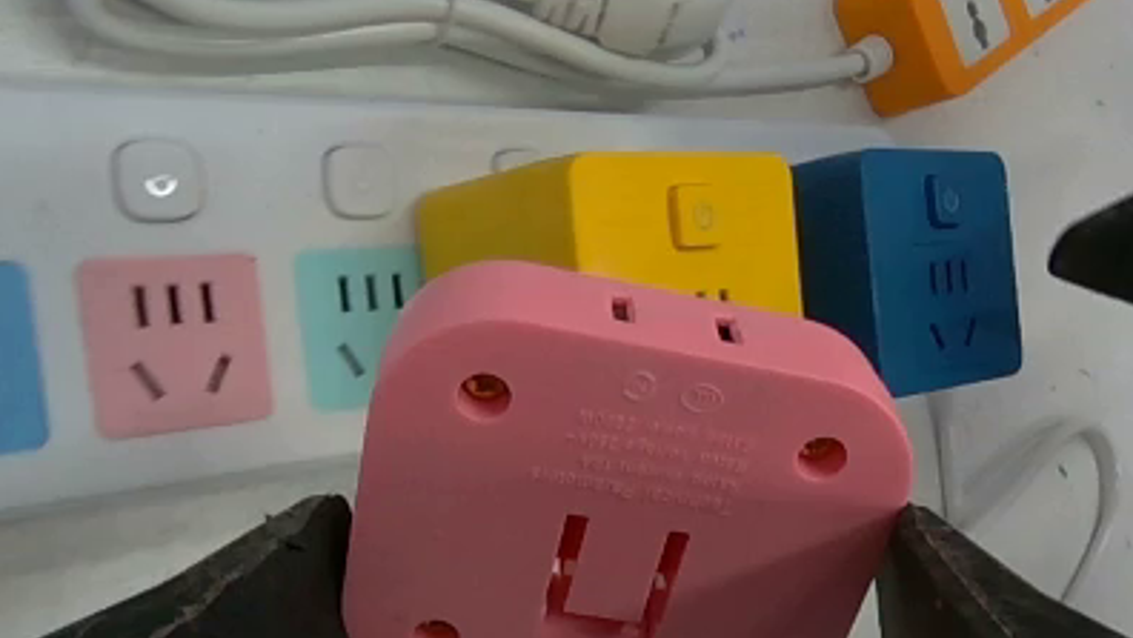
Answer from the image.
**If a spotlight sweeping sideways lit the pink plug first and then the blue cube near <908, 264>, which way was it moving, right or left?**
right

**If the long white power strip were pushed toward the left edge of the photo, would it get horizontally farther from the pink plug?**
yes

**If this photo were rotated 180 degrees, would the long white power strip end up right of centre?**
yes

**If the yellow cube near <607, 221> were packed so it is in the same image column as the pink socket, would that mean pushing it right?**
no

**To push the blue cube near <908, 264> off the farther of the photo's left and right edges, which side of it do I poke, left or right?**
right

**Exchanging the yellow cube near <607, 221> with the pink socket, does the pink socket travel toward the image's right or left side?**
right

